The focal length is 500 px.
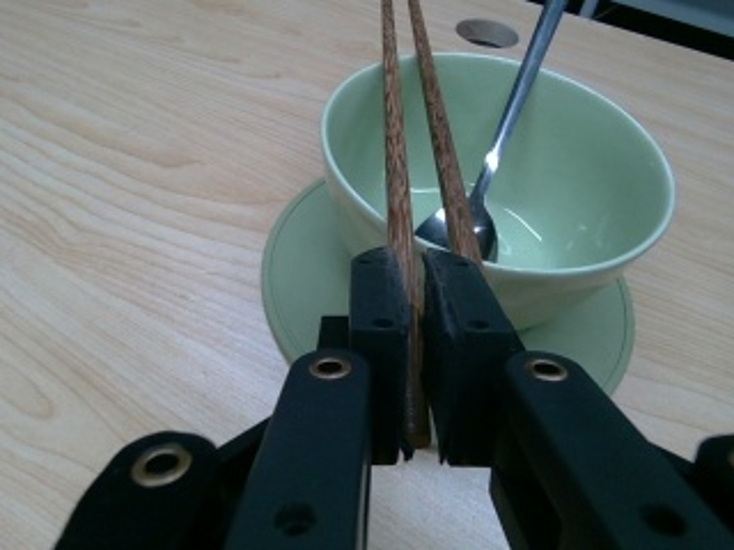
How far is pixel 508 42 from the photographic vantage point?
1.237 feet

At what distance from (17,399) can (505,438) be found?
16.9 centimetres

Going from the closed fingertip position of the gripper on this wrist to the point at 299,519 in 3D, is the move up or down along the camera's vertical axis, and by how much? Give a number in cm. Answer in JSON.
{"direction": "down", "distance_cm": 1.8}

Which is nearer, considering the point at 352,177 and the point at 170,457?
the point at 170,457

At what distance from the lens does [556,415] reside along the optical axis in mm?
62

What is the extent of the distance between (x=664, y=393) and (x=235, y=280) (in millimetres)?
176

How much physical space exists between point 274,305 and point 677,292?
181 mm

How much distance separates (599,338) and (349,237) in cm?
11.2

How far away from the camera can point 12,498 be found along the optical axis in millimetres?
149

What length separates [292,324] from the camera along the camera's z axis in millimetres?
192

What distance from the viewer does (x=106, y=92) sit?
29.1 cm

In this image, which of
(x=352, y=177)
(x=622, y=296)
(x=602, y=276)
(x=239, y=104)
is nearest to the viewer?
(x=602, y=276)

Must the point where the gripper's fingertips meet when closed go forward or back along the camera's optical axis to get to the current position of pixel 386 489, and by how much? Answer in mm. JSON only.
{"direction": "forward", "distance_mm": 48}

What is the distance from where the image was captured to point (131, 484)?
5.6cm

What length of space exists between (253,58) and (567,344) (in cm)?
26.6

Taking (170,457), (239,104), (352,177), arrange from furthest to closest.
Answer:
(239,104)
(352,177)
(170,457)

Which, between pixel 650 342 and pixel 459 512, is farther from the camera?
pixel 650 342

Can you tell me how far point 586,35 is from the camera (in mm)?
398

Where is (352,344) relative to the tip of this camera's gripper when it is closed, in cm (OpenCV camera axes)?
(-1.1, 0.4, -3.4)

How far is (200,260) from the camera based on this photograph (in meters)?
0.215

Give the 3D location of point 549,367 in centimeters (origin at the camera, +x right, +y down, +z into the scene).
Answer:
(2.7, 1.4, 7.3)

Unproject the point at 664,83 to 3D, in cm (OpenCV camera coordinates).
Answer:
(21.4, -13.8, 35.6)

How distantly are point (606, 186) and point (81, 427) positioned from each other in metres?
0.208

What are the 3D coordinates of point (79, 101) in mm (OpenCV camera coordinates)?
(-163, -98, 282)

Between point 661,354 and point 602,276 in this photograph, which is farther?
point 661,354

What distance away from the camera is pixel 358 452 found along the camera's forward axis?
57 millimetres

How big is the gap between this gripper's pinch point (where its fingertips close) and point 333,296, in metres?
0.092
